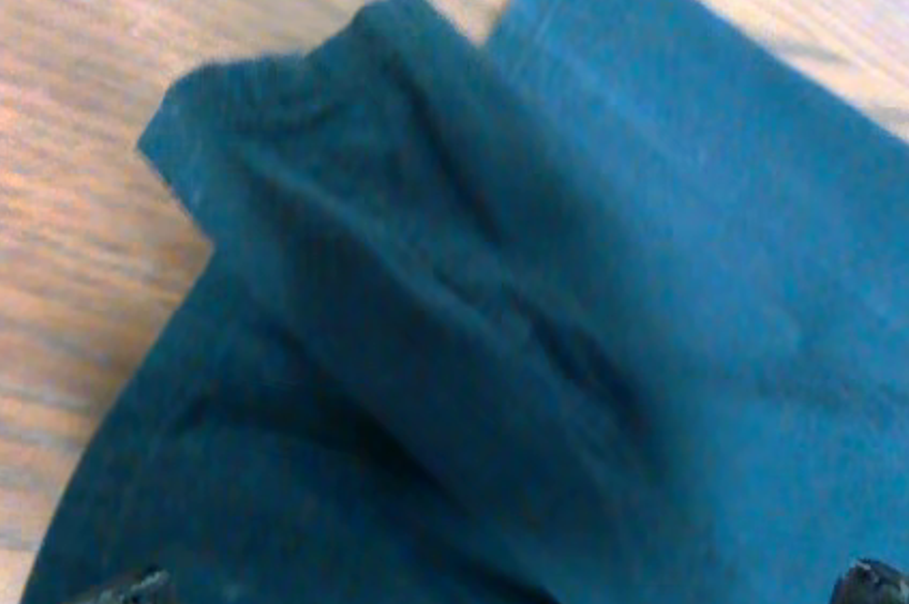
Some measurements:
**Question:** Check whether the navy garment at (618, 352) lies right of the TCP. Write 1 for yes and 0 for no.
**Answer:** 1

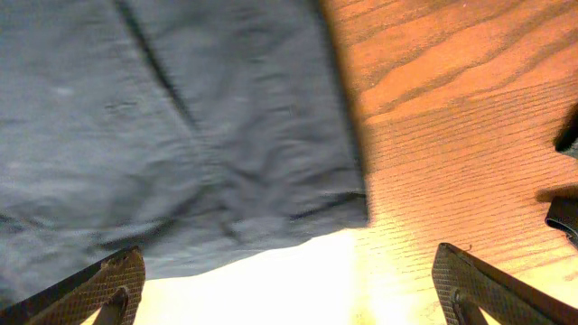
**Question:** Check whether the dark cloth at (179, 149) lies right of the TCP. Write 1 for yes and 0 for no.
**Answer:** 0

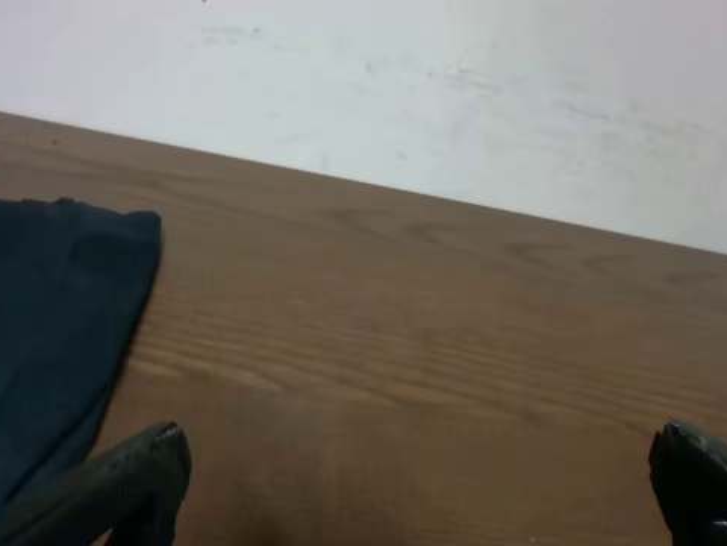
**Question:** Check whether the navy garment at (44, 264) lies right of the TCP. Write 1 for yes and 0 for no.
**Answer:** 0

